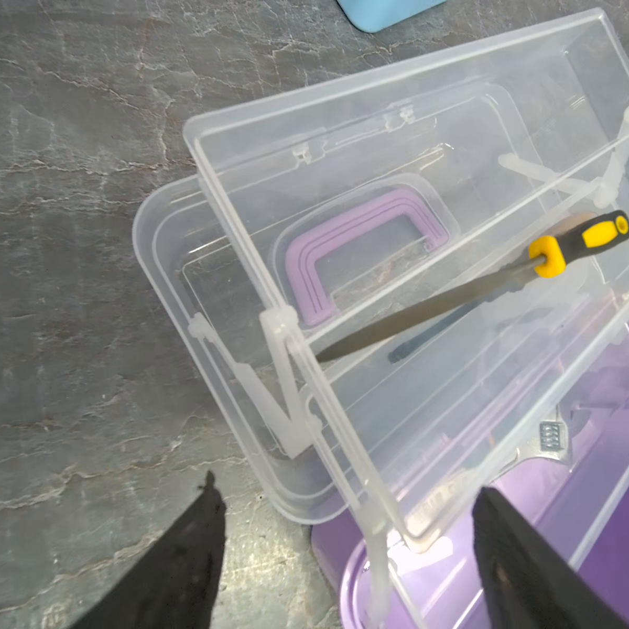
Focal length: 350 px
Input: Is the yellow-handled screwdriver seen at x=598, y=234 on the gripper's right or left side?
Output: right
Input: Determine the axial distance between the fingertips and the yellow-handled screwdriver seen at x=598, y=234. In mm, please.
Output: approx. 99 millimeters
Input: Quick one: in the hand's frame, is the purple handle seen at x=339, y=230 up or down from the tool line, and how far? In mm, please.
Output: up 23 millimeters
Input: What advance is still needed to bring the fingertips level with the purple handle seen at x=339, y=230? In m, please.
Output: approx. 0.182 meters
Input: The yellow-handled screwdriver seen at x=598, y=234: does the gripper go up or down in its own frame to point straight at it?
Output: up
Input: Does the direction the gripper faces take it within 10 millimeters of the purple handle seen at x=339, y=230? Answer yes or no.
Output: no
